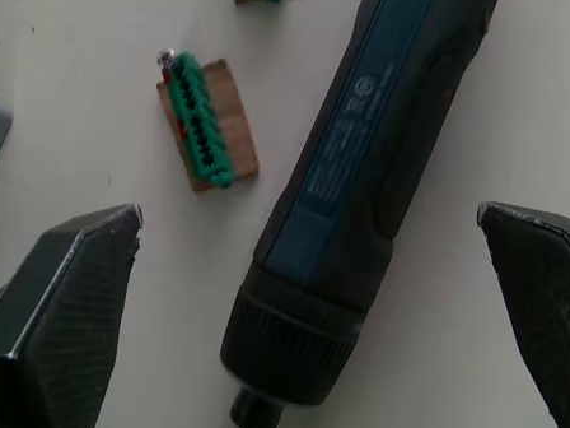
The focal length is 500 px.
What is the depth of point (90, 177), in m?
0.196
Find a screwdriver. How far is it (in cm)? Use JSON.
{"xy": [322, 254], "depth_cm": 13.7}
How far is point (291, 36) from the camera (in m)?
0.180
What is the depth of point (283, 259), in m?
0.140
